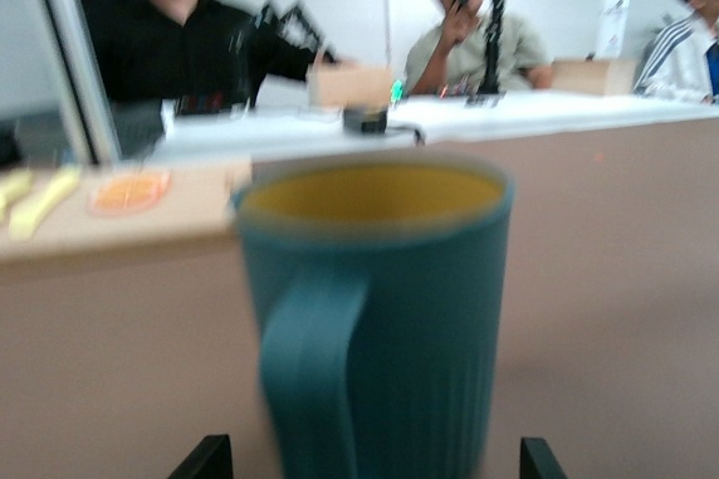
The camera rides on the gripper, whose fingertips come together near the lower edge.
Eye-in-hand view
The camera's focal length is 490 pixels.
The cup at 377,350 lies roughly 2.3 in from the fingertips.
